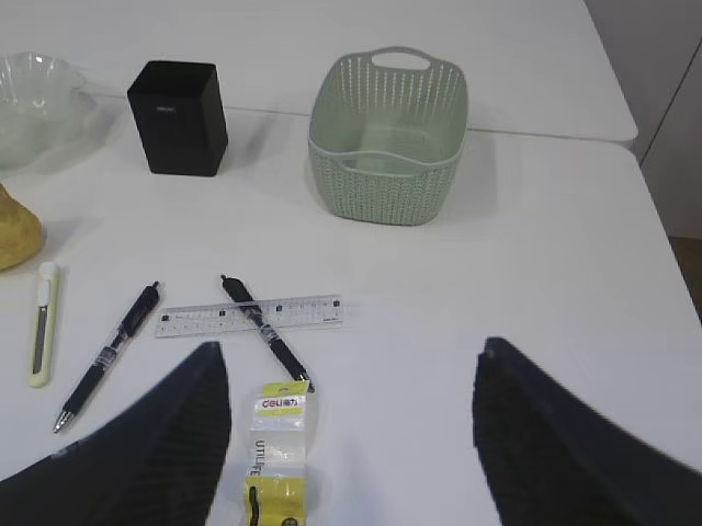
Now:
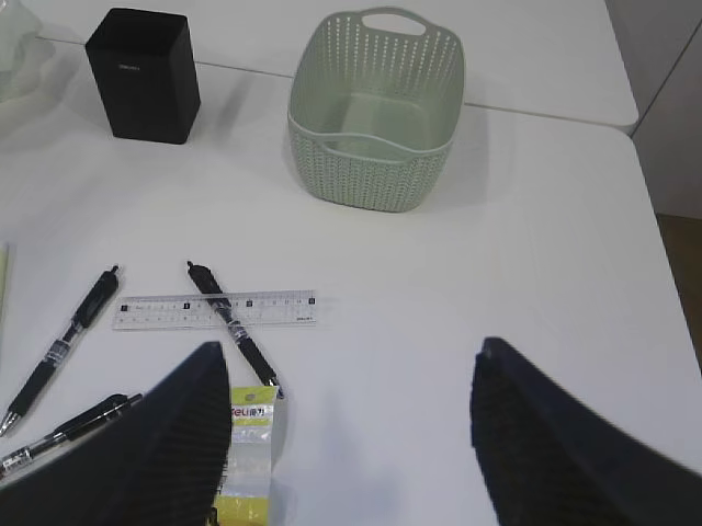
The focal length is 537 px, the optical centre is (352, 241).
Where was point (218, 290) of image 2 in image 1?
[250, 299]
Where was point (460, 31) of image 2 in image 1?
[462, 68]
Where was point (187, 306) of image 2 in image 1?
[222, 313]
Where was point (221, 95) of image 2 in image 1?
[246, 134]
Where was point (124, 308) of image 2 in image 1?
[165, 318]
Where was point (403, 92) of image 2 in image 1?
[412, 122]
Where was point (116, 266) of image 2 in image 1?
[157, 282]
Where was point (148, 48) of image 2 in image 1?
[183, 91]
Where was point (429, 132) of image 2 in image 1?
[438, 155]
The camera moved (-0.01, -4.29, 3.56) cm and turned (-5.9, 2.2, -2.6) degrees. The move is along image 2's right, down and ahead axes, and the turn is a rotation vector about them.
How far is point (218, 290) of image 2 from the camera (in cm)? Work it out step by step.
In image 1: (250, 299)
Lens distortion: small
Corrected for the turn = (250, 299) rotated by (5.9, -2.2, 2.6) degrees = (228, 239)
Disparity in y = 239 - 290 = -51 px
Pixels from centre = 239 - 241 = -2 px
Depth = (focal length · move down - pixels from centre · move ahead) / disparity = (537 · (-4.29) - (-2) · 3.56) / (-51) = (-2303.73 - (-7.12)) / (-51) = -2296.61 / (-51) = 45.0 cm
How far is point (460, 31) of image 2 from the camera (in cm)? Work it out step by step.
In image 1: (462, 68)
Lens distortion: small
Corrected for the turn = (462, 68) rotated by (5.9, -2.2, 2.6) degrees = (454, 11)
Disparity in y = 11 - 31 = -20 px
Pixels from centre = 11 - 241 = -230 px
Depth = (focal length · move down - pixels from centre · move ahead) / disparity = (537 · (-4.29) - (-230) · 3.56) / (-20) = (-2303.73 - (-818.8)) / (-20) = -1484.93 / (-20) = 74.2 cm
